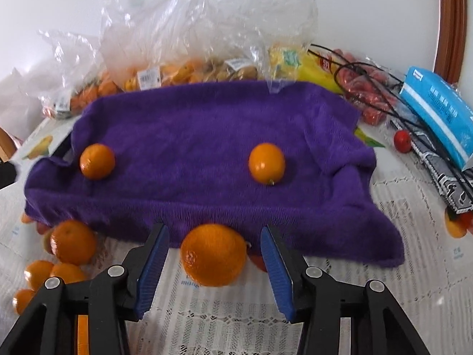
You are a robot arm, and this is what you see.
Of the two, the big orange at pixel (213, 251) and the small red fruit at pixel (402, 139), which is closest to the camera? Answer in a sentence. The closer one is the big orange.
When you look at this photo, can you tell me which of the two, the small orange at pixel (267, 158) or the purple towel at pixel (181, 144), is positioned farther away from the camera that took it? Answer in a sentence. I'd go with the purple towel.
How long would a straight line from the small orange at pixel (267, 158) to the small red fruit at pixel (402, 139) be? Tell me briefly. Estimated: 0.181 m.
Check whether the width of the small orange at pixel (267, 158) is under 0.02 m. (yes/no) no
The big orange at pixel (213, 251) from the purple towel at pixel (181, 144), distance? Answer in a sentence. I'd say 0.153 m.
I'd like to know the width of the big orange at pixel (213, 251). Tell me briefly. About 0.040 m across.
